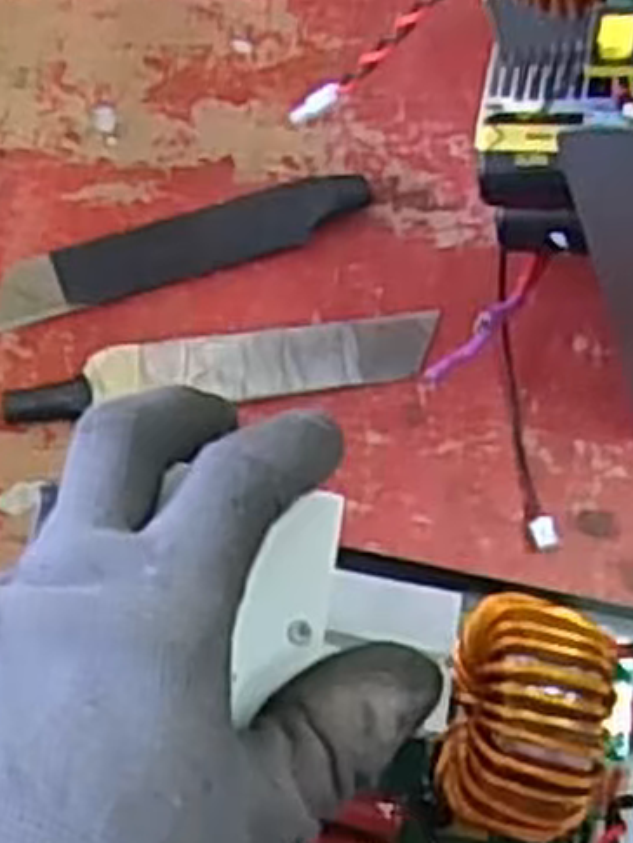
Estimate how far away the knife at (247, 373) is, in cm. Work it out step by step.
Edges: (3, 395), (429, 345)
Real span parallel to the image plane ≈ 15.4 cm
Apparent span = √((429 − 3)² + (395 − 345)²) = 429 px
Focal length ≈ 1360 px
Depth = focal length × real span ÷ apparent span = 1360 × 15.4 ÷ 429 = 48.8 cm
